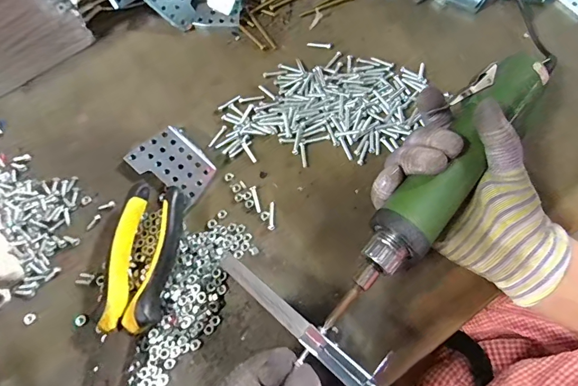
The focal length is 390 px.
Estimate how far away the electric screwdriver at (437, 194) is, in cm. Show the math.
Edge pixels: (513, 56), (325, 332)
True size parallel to the image plane ≈ 22.7 cm
Size in the image = √((513 - 325)² + (332 - 56)²) = 334 px
Depth = focal length · true size / size in the image = 390 · 22.7 / 334 = 26.5 cm
